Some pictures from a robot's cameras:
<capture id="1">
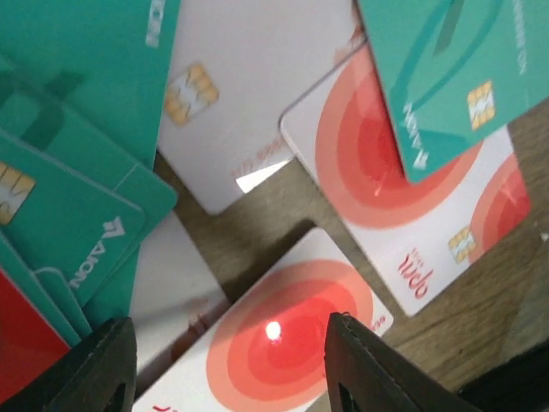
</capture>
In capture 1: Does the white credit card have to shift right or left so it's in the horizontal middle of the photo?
right
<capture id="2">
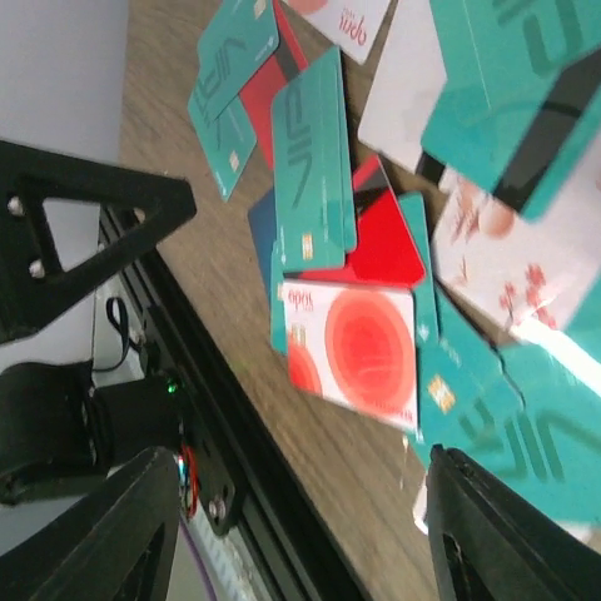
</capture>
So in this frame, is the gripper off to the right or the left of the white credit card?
left
